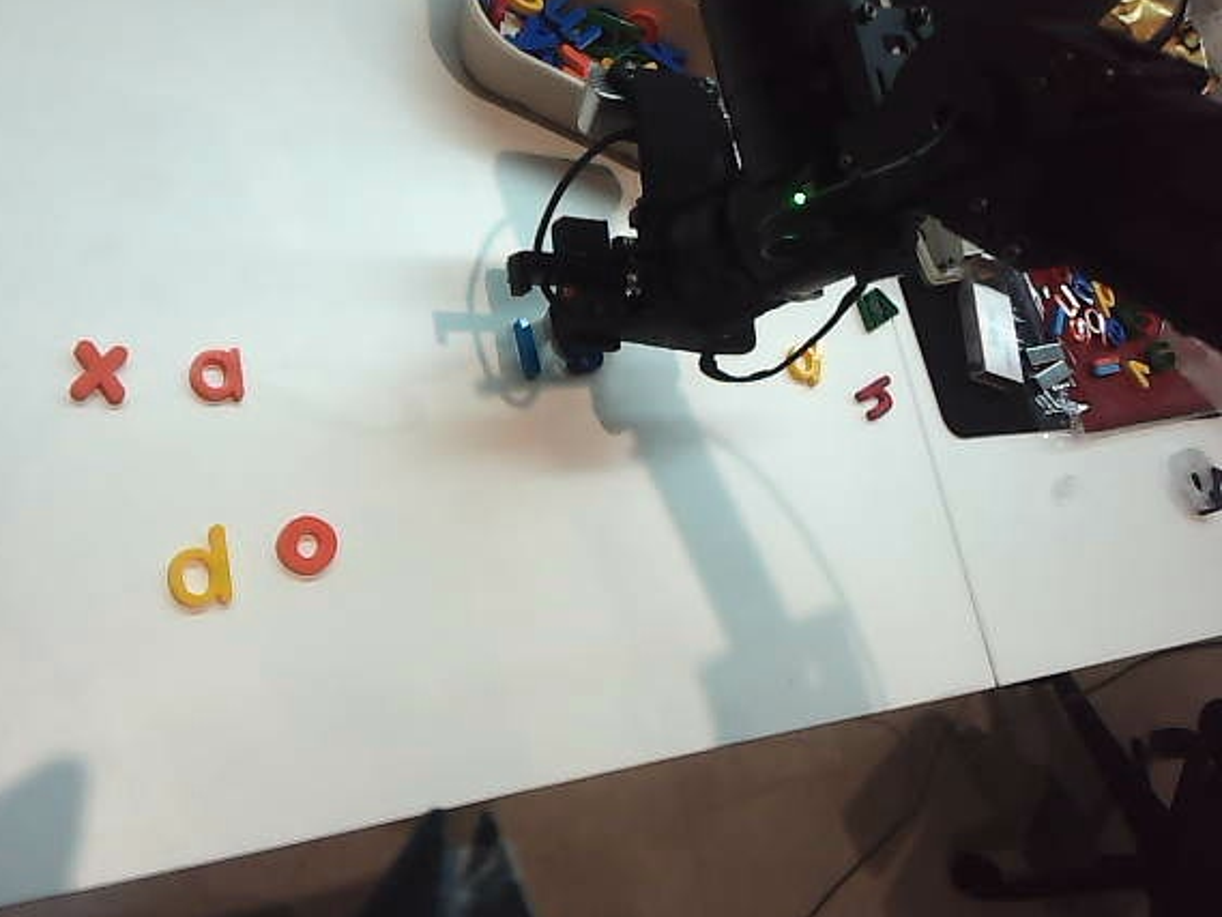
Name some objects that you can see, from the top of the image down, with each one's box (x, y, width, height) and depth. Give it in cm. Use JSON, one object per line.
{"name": "red letter x", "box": [69, 339, 60, 67], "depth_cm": 39.7}
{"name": "yellow plastic letter", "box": [788, 346, 35, 41], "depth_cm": 60.0}
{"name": "red letter o", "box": [275, 515, 62, 61], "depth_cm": 41.3}
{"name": "yellow plastic letter", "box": [168, 524, 64, 86], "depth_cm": 39.8}

